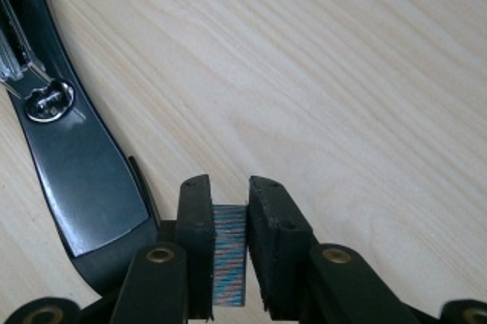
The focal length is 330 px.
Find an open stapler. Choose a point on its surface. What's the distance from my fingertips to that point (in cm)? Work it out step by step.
Where the fingertips would meet: pixel (227, 202), depth: about 11.2 cm
Open stapler: pixel (81, 184), depth: about 16.7 cm
Ahead = object depth - fingertip depth = 16.7 - 11.2 = 5.5 cm
Right of the fingertips: about -6.9 cm
Down from the fingertips: about -0.6 cm
Distance = sqrt(ahead^2 + right^2 + down^2) = sqrt(5.5^2 + (-6.9)^2 + (-0.6)^2) = 8.8 cm
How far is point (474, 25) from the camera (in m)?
0.19
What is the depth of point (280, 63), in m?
0.19
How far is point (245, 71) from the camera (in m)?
0.19
